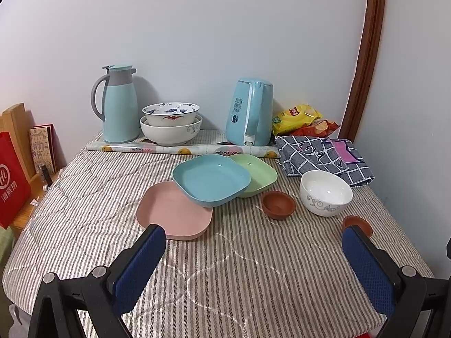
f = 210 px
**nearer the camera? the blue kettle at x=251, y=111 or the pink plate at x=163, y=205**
the pink plate

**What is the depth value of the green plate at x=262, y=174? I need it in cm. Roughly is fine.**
about 52 cm

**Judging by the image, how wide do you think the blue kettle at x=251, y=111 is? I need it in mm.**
about 129 mm

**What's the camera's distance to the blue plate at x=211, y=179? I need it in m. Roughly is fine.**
about 0.43 m

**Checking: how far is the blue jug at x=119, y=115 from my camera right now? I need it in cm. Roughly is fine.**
about 52 cm

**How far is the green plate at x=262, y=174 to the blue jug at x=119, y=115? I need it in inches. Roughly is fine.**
about 18 in

